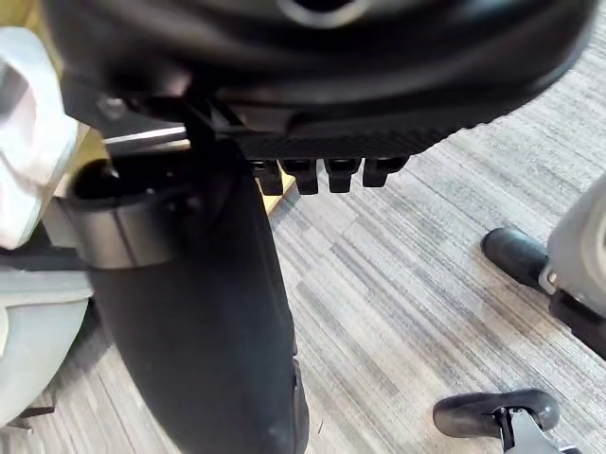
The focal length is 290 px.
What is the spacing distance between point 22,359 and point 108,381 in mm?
317

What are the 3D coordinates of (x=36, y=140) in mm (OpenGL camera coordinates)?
(-249, 83, -256)

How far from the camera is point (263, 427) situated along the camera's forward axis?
2.47 inches

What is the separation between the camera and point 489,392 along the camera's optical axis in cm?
49.9

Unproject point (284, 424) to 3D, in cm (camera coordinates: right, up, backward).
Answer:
(-0.6, -4.5, -6.7)

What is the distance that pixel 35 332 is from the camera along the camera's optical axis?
2.130 ft

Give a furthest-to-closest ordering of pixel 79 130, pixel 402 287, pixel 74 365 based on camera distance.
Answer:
pixel 74 365
pixel 402 287
pixel 79 130

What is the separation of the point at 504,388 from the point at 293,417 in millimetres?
588

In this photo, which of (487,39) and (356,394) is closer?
(487,39)

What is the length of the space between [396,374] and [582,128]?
556 mm

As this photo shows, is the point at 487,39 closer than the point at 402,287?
Yes

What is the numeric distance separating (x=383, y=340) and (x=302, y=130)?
0.600m

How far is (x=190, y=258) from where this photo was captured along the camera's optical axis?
0.049 metres

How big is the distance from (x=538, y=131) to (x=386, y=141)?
62.1cm

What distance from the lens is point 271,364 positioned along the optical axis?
62 mm

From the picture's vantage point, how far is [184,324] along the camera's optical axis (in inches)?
2.02

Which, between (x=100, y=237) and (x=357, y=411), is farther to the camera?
(x=357, y=411)

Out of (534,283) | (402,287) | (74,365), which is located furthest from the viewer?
(74,365)

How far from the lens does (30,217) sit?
26.2 cm

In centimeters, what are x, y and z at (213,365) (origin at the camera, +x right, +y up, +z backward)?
(-1.8, -2.6, -5.5)

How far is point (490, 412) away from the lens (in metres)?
0.456

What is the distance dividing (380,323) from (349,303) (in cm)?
7.3

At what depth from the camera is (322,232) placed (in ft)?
2.183
